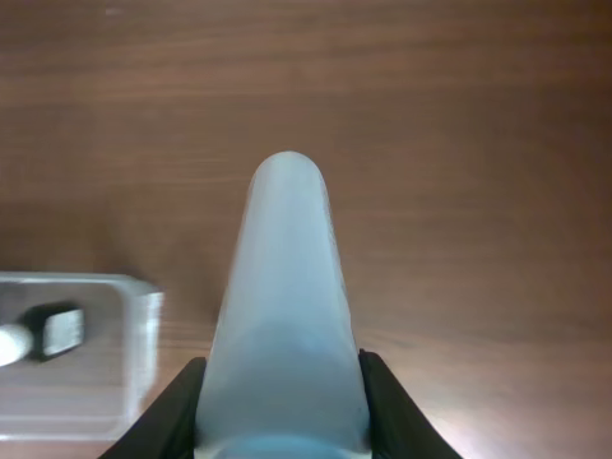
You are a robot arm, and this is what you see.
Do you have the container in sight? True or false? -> true
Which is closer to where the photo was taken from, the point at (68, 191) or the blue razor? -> I can't spot any blue razor.
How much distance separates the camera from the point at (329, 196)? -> It's 44.5 centimetres away.
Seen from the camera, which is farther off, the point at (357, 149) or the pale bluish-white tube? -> The point at (357, 149) sits farther back.
